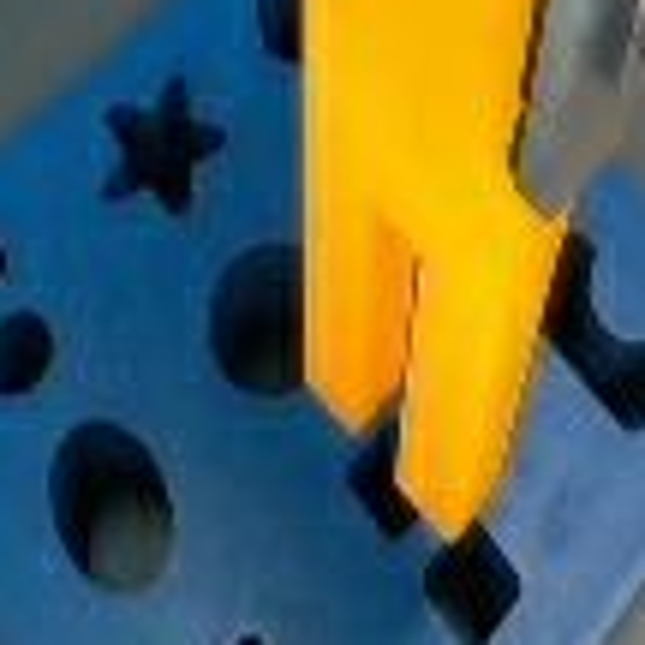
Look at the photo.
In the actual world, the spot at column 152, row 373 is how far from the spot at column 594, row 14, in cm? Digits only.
22.0

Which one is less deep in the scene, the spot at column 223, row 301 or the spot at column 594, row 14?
spot at column 594, row 14

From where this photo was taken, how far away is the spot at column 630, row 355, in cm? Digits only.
30.7

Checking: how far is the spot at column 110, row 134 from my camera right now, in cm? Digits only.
33.3

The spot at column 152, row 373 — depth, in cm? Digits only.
30.2

